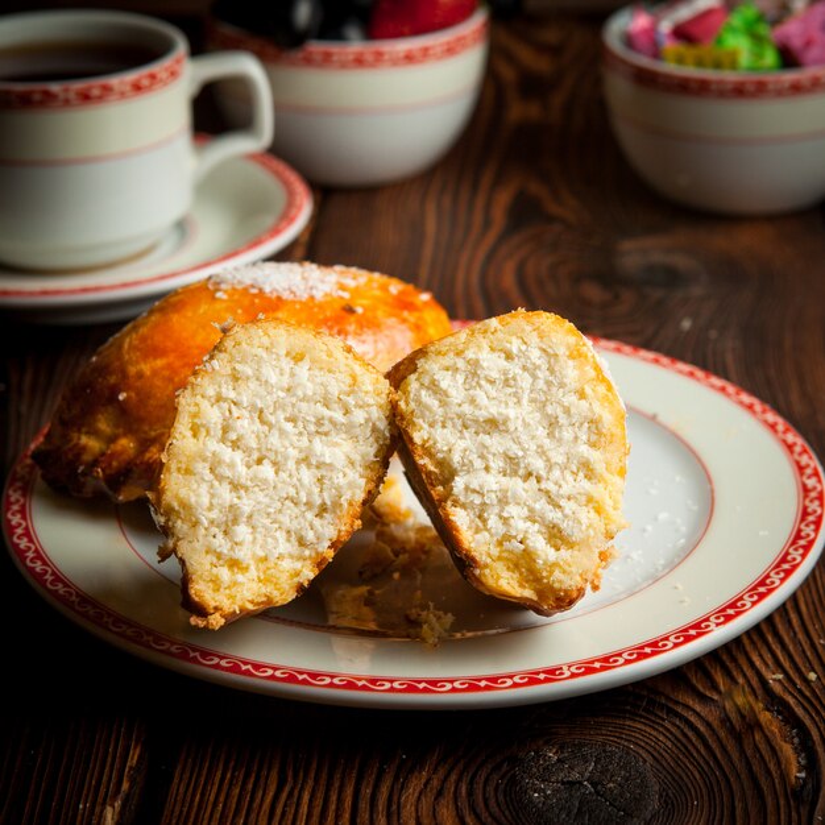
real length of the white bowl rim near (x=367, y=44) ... 10.8 centimeters
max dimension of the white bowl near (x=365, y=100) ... 10.3 centimeters
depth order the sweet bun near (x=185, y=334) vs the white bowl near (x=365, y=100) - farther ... The white bowl
